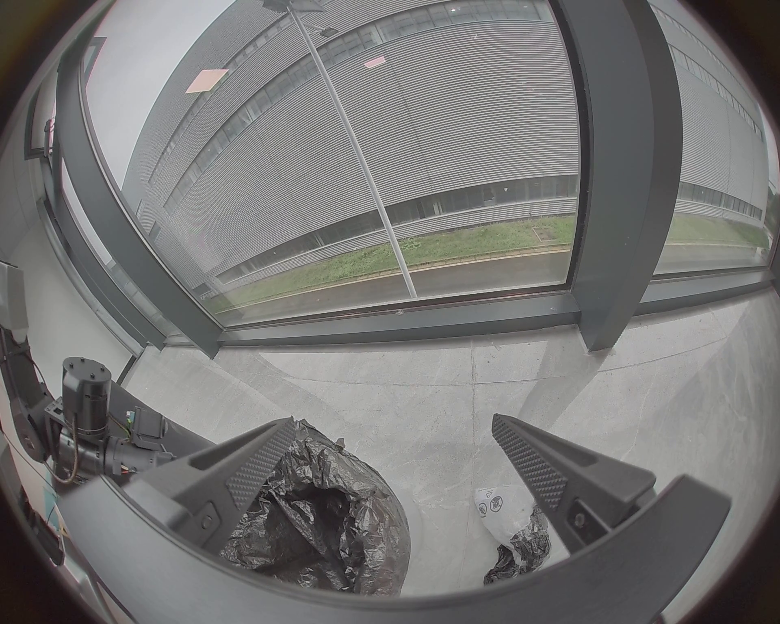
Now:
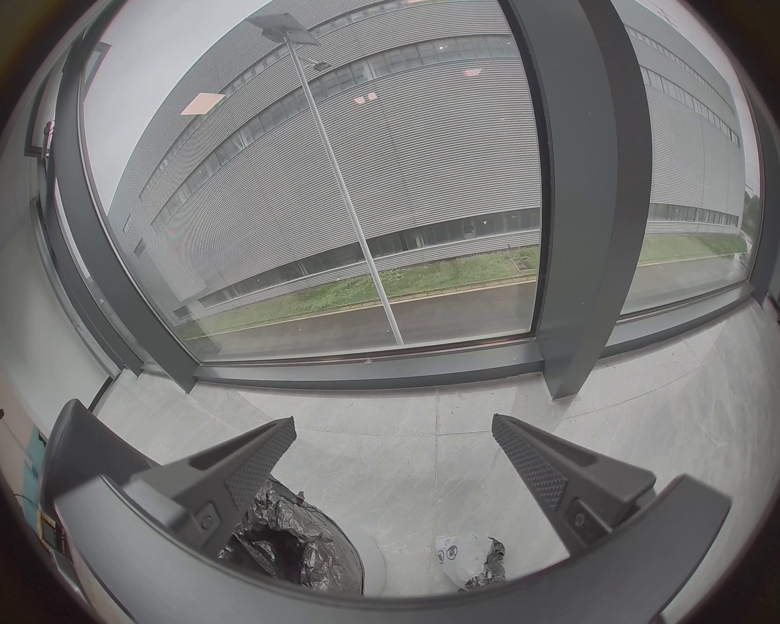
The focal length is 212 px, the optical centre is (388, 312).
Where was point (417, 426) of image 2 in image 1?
[453, 376]
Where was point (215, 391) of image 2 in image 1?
[240, 354]
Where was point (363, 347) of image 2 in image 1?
[394, 298]
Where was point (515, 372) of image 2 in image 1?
[551, 323]
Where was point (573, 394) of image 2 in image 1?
[608, 347]
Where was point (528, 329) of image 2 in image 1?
[563, 281]
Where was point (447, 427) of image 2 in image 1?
[484, 376]
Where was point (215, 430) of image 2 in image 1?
[240, 391]
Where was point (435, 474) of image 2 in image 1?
[472, 424]
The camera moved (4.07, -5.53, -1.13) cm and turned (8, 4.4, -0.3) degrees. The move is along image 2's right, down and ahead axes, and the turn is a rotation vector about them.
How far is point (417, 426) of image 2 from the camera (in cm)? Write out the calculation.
In image 1: (453, 376)
Lens distortion: too large to triangulate
Depth by eye ~ 43.6 cm
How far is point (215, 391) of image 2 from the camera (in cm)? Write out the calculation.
In image 1: (240, 354)
Lens distortion: too large to triangulate
Depth by eye ~ 72.2 cm
